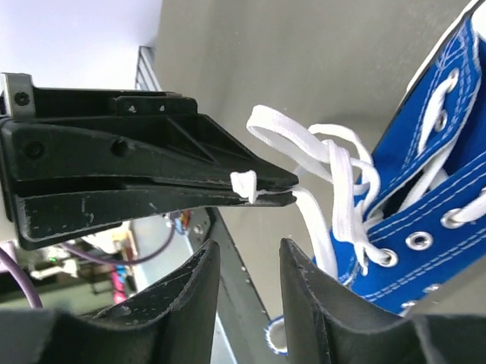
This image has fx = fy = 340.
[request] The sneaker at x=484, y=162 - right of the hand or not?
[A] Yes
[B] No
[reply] [A] Yes
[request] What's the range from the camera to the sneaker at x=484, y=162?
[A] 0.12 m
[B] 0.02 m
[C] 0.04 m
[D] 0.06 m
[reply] [A] 0.12 m
